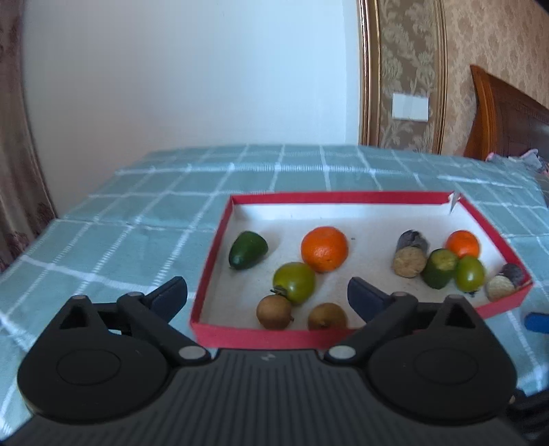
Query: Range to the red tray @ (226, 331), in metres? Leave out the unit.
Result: 0.15
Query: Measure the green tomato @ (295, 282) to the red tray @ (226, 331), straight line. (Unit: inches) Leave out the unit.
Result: 3
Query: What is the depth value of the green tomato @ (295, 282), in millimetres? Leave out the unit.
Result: 190
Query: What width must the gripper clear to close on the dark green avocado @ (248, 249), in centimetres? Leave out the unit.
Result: 4
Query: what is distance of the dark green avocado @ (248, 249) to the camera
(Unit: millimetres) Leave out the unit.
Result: 229
